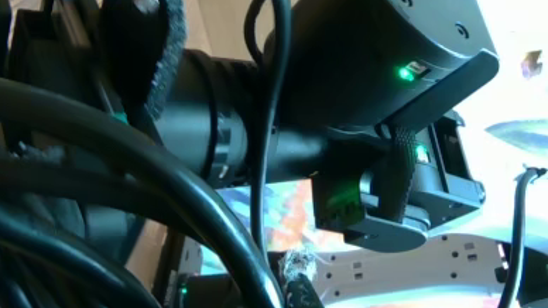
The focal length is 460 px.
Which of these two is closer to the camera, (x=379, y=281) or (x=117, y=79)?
(x=117, y=79)

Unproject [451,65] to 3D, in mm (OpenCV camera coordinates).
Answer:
(61, -30, 155)

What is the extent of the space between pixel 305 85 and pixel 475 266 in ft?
1.050

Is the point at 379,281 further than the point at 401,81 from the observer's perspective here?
Yes

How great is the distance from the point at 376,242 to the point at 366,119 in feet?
0.234

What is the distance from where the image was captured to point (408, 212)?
0.213 meters

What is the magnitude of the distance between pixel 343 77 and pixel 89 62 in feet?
0.275

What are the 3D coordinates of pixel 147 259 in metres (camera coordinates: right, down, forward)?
(-0.134, 0.111, 0.494)

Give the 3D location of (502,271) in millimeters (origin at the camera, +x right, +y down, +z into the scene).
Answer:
(199, 102, 400)

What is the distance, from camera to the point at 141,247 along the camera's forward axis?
1.576ft

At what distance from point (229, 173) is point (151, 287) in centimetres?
36.2

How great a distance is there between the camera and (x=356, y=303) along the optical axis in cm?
44.6

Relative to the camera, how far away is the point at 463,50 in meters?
0.152

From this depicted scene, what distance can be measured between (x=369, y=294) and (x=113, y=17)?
37.5 centimetres

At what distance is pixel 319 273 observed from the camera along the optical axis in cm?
45.8

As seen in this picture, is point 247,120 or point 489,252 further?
point 489,252

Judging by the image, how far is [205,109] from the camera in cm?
16.4

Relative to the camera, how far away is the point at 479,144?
0.261 meters

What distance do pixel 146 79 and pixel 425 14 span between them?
0.091 metres

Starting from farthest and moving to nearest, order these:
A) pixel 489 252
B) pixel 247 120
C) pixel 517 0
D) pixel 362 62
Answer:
pixel 517 0 > pixel 489 252 > pixel 247 120 > pixel 362 62

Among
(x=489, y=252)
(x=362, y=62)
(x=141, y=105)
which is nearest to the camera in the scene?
(x=141, y=105)

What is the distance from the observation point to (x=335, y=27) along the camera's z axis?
0.151 meters

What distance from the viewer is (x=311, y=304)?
77mm
